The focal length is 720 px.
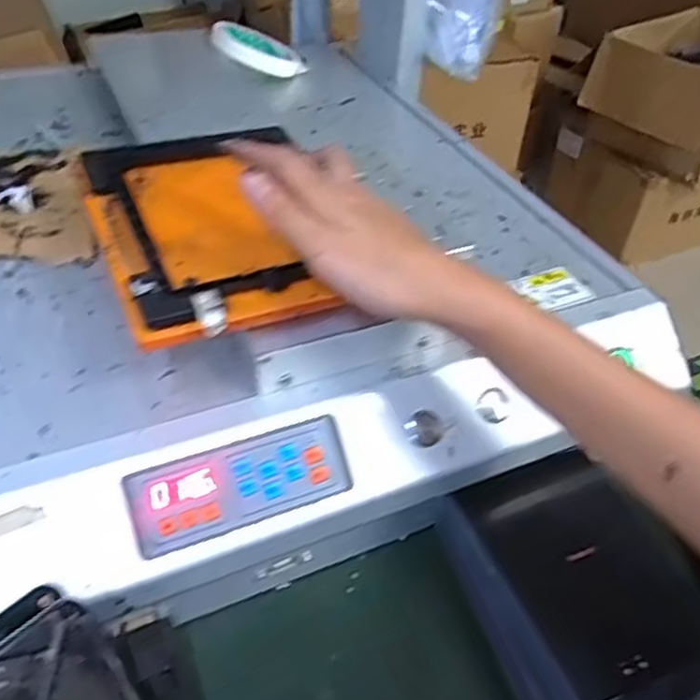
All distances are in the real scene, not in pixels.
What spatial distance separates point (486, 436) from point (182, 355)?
18.7cm

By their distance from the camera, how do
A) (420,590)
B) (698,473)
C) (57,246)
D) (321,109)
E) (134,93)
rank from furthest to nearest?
(321,109), (134,93), (57,246), (420,590), (698,473)

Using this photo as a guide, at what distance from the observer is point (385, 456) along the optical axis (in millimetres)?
410

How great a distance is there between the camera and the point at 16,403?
0.394m

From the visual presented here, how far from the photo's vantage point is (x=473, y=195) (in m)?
0.588

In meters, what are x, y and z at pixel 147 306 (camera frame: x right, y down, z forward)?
(-0.104, -0.022, 0.374)

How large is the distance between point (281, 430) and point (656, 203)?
1.863 m

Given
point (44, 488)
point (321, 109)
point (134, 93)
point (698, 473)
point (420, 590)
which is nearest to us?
point (698, 473)

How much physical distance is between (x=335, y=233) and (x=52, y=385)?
0.181 meters

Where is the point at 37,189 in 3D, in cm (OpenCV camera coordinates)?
(-22.5, -11.6, 52.8)

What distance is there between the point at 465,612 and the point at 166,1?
7.093 ft

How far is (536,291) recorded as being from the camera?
497 mm

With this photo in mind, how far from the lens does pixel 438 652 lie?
1.382 feet

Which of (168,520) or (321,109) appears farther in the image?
(321,109)

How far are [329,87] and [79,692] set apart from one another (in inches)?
23.86

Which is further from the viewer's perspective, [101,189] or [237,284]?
[101,189]

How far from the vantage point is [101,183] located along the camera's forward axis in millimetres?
464

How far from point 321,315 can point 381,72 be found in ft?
1.581

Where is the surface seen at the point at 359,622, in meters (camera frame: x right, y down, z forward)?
(0.006, 0.164, 0.436)

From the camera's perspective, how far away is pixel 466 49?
2.287 feet

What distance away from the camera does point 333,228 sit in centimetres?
35.7

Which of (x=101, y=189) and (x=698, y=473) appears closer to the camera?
(x=698, y=473)

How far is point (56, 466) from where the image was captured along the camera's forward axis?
1.195ft
